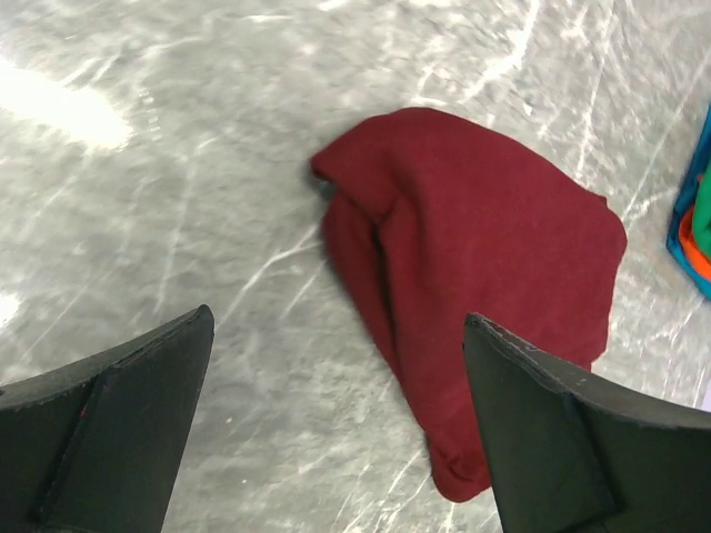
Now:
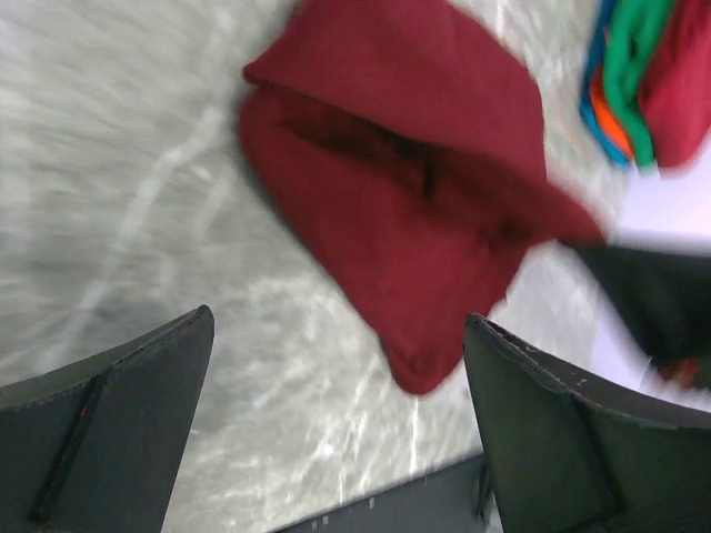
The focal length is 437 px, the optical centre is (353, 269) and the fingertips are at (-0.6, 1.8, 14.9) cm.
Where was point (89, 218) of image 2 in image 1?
[209, 296]
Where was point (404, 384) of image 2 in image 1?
[442, 486]
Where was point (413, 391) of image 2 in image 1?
[450, 496]
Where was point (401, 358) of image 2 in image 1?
[442, 458]
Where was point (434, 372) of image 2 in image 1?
[473, 481]
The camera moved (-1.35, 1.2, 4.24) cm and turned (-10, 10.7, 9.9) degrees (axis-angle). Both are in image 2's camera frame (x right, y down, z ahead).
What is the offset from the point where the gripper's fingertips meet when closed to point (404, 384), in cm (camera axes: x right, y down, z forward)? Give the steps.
In image 1: (442, 486)
Lens distortion: small
Corrected for the turn = (442, 486) rotated by (10, -10.7, -9.9) degrees = (383, 384)
Disparity in x = 383 − 404 = -21 px
Pixels from centre = 383 − 353 = 30 px
Depth = (focal length × move right − pixels from centre × move ahead) / disparity = (437 × (-1.35) − 30 × 4.24) / (-21) = (-589.95 − 127.2) / (-21) = -717.15 / (-21) = 34.1 cm
Right of the camera = (x − centre x) × depth / focal length = (404 − 353) × 34.1 / 437 = 4.0 cm
Down from the camera = (y − centre y) × depth / focal length = (384 − 269) × 34.1 / 437 = 9.0 cm
From the fingertips = (right, down, depth) − fingertips = (4.0, 9.0, 34.1) − (-0.6, 1.8, 14.9) = (4.6, 7.2, 19.2) cm
Between the fingers? no
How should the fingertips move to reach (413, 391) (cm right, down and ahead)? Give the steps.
In image 1: (450, 496)
Lens distortion: small
Corrected for the turn = (450, 496) rotated by (10, -10.7, -9.9) degrees = (391, 391)
Disparity in x = 391 − 413 = -22 px
Pixels from centre = 391 − 353 = 38 px
Depth = (focal length × move right − pixels from centre × move ahead) / disparity = (437 × (-1.35) − 38 × 4.24) / (-22) = (-589.95 − 161.12) / (-22) = -751.07 / (-22) = 34.1 cm
Right of the camera = (x − centre x) × depth / focal length = (413 − 353) × 34.1 / 437 = 4.7 cm
Down from the camera = (y − centre y) × depth / focal length = (391 − 269) × 34.1 / 437 = 9.5 cm
From the fingertips = (right, down, depth) − fingertips = (4.7, 9.5, 34.1) − (-0.6, 1.8, 14.9) = (5.3, 7.7, 19.2) cm
Between the fingers? no
